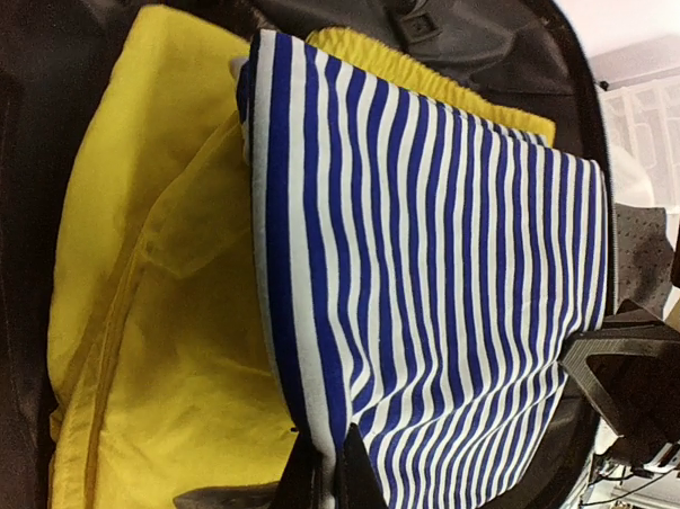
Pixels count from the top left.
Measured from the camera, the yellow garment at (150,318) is 12.8 cm away.
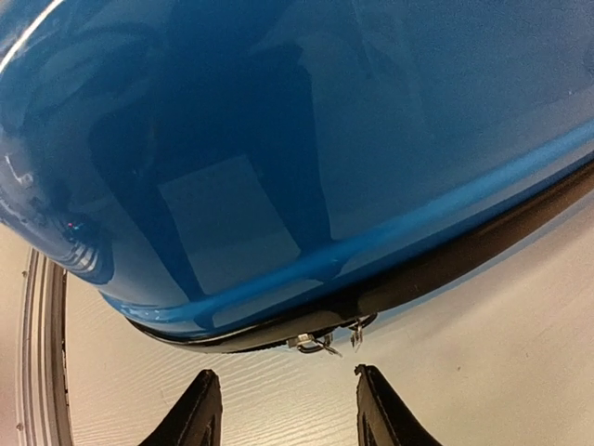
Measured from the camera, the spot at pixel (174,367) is 23.7 cm away.
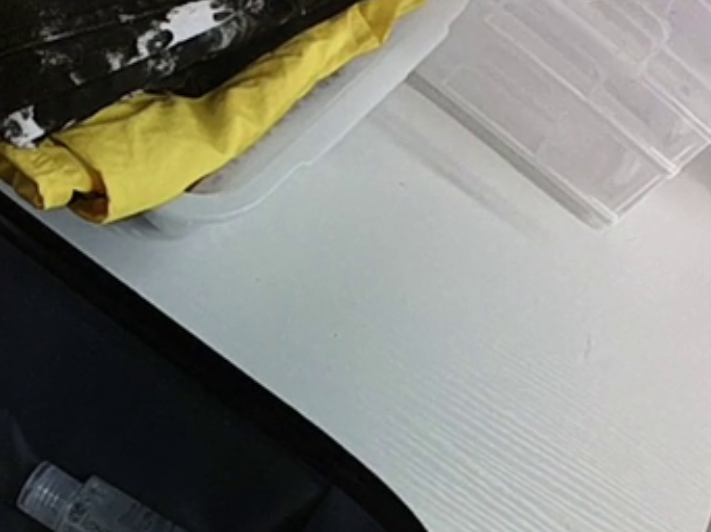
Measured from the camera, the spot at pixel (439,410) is 40.0 cm away.
